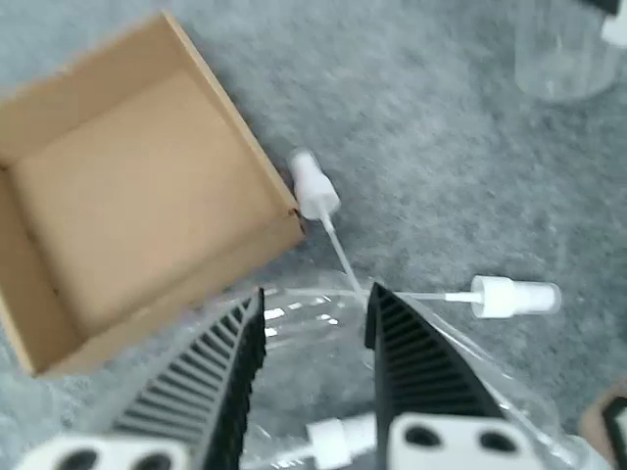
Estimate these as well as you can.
Compute the depth of point <138, 408> in camera coordinates. (Unit: centimetres)
Its depth is about 8.3 centimetres.
How far does point <559, 346> lie from the point of view of this shot? (Unit: centimetres)
Its depth is about 25.4 centimetres.
What depth would a depth sensor at the camera report for point <138, 180>? (Unit: centimetres)
Looks like 31.6 centimetres.
camera to point <105, 229> distance pls
(Unit: centimetres)
The depth is 31.1 centimetres.
Is point <313, 89> more distant from the camera than 62 centimetres? Reply YES or NO.
NO
How far apart are point <105, 229> and point <47, 224> in real space, point to point? (Unit: centimetres)
That's roughly 4.4 centimetres.
Give the depth of point <602, 124> relative to the camera. (Unit: centimetres)
28.0 centimetres from the camera.
Estimate how far point <313, 89> lies from point <559, 346> in the physical scene. (Unit: centimetres)
They're about 22.7 centimetres apart.
